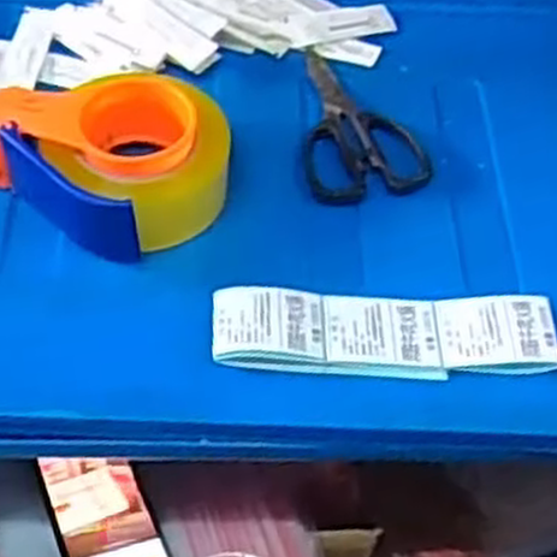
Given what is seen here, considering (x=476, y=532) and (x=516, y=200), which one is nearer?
(x=516, y=200)

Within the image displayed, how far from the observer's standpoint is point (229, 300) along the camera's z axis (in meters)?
0.610

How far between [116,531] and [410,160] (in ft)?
1.167

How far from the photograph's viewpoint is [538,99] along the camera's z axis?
79.1cm

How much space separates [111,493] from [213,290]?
0.736ft

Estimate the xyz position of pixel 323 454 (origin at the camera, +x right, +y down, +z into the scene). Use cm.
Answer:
(2.6, 10.2, 56.2)

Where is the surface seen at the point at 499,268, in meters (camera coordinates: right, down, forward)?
(0.148, -0.006, 0.660)

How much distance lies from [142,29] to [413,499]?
49.7 centimetres

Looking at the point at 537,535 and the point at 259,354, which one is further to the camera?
the point at 537,535

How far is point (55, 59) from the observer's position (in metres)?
0.760

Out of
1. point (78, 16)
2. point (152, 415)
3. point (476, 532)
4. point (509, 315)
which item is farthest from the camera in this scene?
point (476, 532)

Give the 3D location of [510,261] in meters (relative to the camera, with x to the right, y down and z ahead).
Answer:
(0.157, -0.011, 0.668)

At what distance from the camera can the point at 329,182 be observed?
2.295 ft

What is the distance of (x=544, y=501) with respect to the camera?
0.818m

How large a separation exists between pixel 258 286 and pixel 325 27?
0.294m

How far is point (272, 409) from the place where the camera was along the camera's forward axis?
560 mm

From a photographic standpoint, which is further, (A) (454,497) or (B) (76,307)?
(A) (454,497)

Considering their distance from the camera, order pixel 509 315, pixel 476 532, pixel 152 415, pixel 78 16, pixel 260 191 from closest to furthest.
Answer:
1. pixel 152 415
2. pixel 509 315
3. pixel 260 191
4. pixel 78 16
5. pixel 476 532

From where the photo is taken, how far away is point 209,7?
30.68 inches

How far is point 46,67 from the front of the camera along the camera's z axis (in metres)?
0.754

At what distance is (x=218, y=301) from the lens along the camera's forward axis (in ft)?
2.008

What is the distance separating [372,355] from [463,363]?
5.6 cm

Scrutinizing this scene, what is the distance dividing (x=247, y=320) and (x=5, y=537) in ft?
0.921
